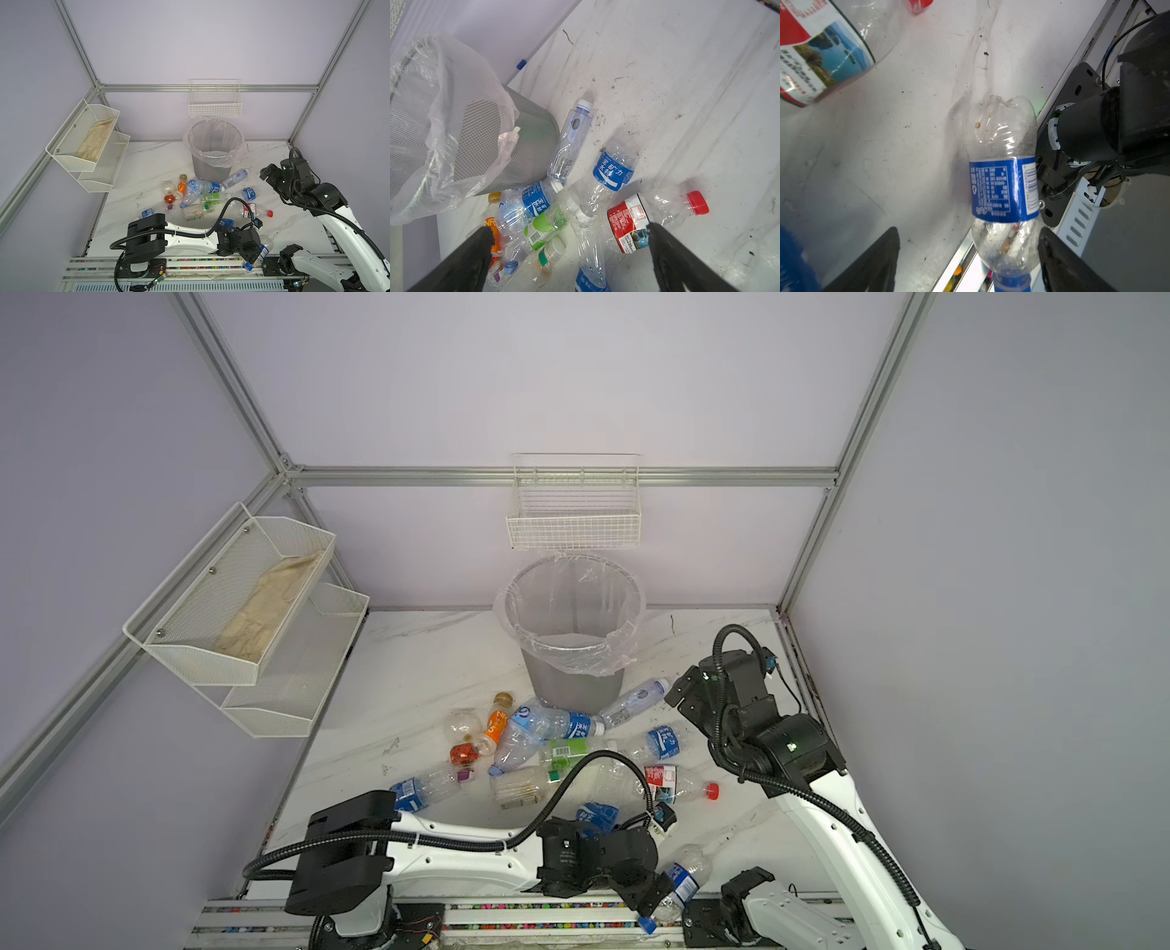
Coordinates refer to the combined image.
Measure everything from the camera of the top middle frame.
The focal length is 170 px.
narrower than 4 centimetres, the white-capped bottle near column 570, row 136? No
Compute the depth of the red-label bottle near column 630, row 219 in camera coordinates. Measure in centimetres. 29.2 centimetres
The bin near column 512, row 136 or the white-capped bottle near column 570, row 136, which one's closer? The bin
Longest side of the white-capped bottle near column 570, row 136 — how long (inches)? 7.3 inches
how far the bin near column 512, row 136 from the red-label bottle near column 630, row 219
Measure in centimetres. 24.0 centimetres
